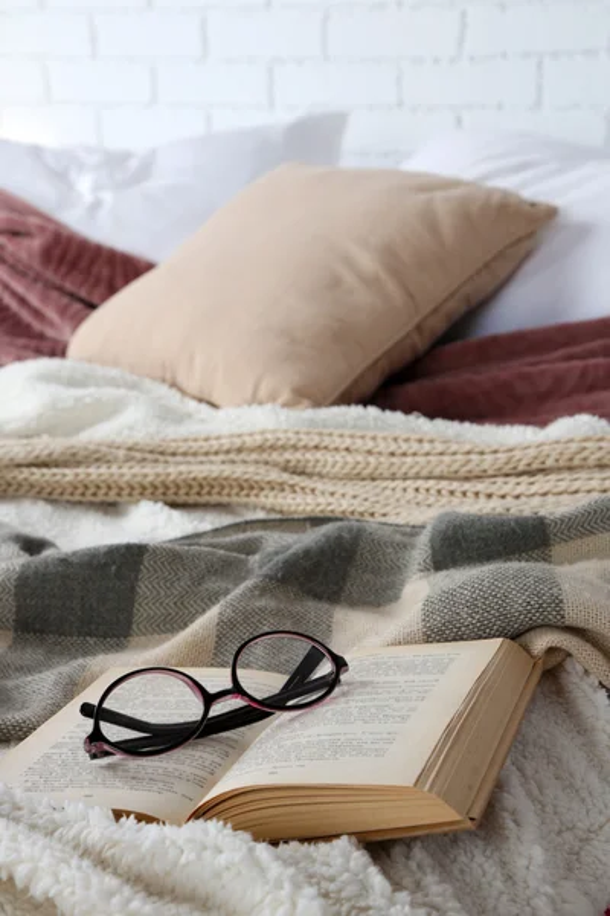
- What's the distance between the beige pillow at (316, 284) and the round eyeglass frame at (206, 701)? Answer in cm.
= 72.7
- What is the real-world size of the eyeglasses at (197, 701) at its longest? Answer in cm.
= 14.2
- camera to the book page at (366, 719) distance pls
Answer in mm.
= 799
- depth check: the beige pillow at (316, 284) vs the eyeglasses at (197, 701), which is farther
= beige pillow
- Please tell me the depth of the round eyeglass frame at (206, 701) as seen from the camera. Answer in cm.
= 84.4
